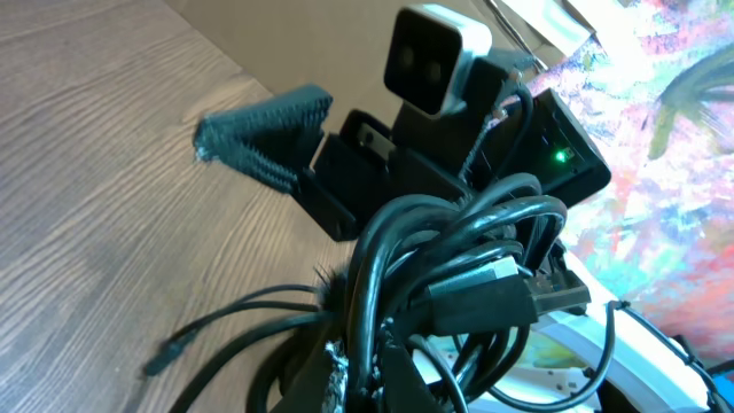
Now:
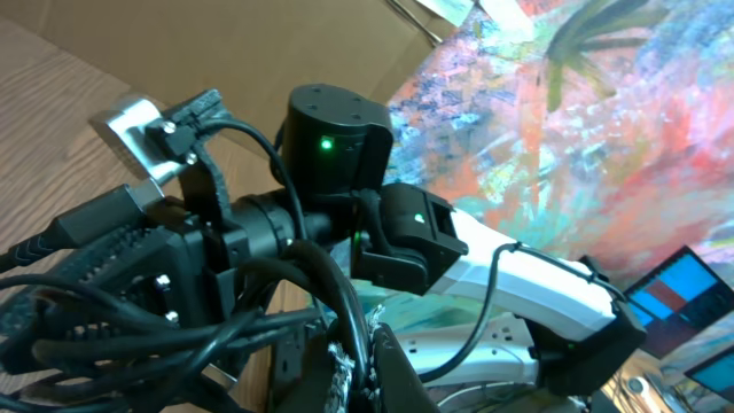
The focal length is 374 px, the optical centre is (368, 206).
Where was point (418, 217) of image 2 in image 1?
moved
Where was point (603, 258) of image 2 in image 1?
[680, 329]
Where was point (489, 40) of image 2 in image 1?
[598, 75]
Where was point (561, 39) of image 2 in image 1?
[681, 84]
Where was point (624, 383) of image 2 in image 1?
out of view
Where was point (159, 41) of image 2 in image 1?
[277, 31]
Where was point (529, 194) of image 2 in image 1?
[607, 242]
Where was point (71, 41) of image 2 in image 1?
[203, 22]
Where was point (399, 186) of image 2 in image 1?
moved
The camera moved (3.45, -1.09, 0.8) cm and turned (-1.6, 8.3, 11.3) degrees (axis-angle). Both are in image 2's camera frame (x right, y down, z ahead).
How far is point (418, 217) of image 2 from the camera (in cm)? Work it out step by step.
Same point in image 1: it moved, so can't triangulate
Depth ≈ 28.0 cm
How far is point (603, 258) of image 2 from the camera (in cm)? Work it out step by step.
Same point in image 1: (680, 329)
Lens distortion: small
With the camera's turn undone = (680, 329) rotated by (1.6, -8.3, -11.3) degrees = (611, 254)
Shift in x = 611 - 603 = 8 px, too small to triangulate
Depth ≈ 126.6 cm
